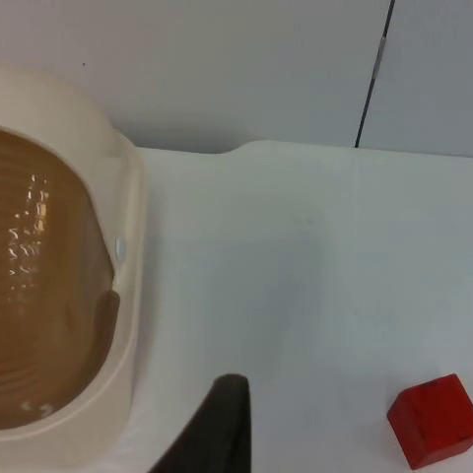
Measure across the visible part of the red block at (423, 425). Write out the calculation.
True size: about 6.9 cm
Endpoints: (396, 438), (472, 403)
Apparent size = sqrt((472 - 396)^2 + (438 - 403)^2) = 84 px
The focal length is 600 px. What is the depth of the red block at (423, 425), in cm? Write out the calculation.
Depth = focal length * true size / apparent size = 600 * 6.9 / 84 = 49.3 cm
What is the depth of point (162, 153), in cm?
67.2
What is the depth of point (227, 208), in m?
0.630
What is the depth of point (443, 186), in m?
0.668
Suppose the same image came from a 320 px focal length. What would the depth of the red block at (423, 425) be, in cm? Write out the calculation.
Depth = focal length * true size / apparent size = 320 * 6.9 / 84 = 26.3 cm
